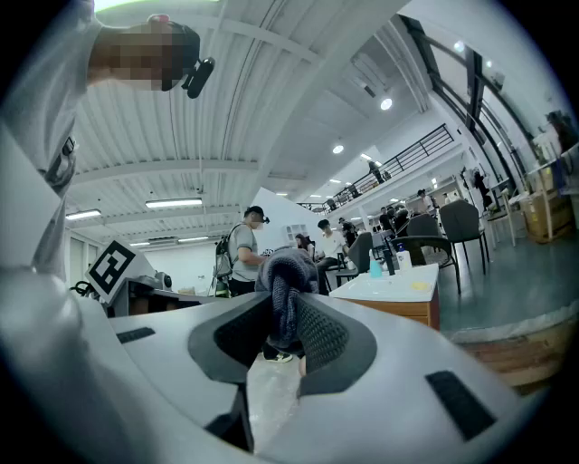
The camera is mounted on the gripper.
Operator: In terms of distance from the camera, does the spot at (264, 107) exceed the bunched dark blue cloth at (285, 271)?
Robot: yes
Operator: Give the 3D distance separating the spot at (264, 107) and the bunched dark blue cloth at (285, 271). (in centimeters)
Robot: Looks like 211.8 cm.
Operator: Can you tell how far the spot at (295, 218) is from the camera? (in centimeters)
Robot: About 522.4 cm.
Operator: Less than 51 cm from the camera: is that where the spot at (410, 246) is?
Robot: no
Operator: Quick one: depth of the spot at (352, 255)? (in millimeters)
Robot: About 1374 mm from the camera.
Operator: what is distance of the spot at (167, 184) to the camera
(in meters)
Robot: About 2.159 m.
